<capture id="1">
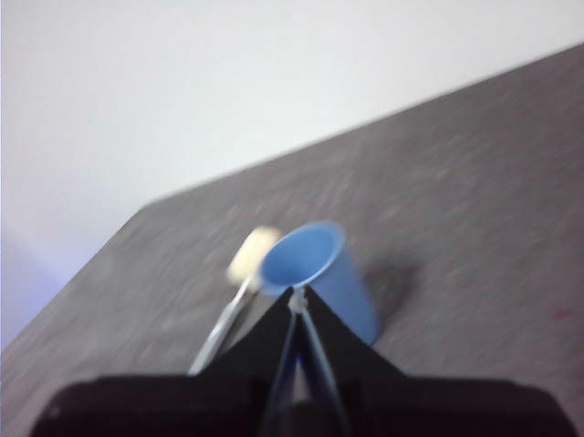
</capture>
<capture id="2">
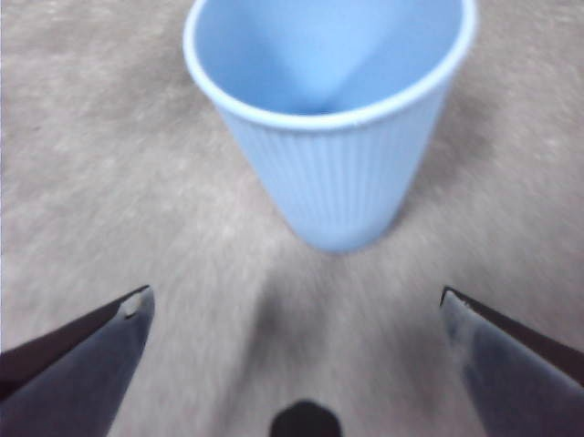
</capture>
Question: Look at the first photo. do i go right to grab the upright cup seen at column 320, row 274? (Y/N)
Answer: Y

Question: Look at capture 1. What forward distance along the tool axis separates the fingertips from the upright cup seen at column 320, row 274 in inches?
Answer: 6

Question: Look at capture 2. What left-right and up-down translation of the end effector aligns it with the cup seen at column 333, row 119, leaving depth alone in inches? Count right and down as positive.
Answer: (+0, -2)

